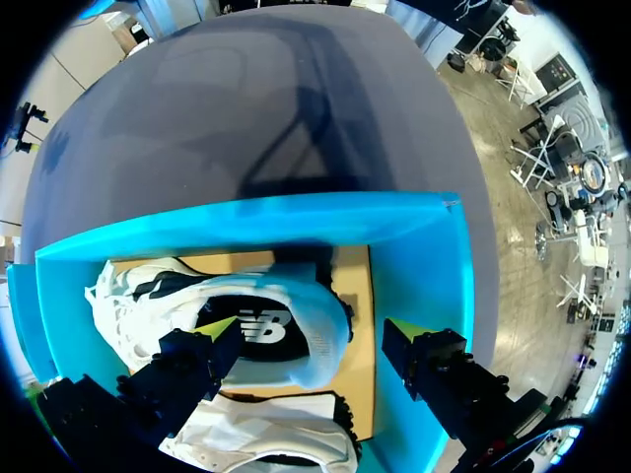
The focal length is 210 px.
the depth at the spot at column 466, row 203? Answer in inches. 9.4 in
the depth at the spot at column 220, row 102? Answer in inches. 9.0 in
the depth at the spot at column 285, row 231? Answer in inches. 4.3 in
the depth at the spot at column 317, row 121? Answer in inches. 9.2 in
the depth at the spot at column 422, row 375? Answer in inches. 2.4 in
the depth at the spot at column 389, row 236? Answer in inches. 6.2 in
